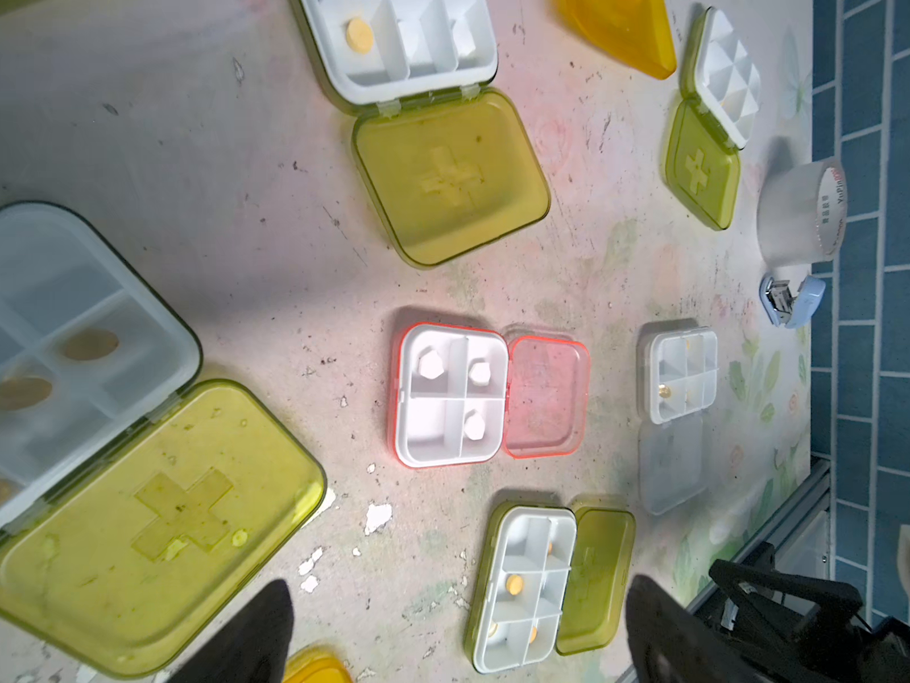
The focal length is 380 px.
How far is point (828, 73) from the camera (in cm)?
47.3
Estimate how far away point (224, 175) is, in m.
0.15
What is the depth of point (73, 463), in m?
0.13
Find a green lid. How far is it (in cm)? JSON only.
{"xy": [598, 575], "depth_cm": 29.7}
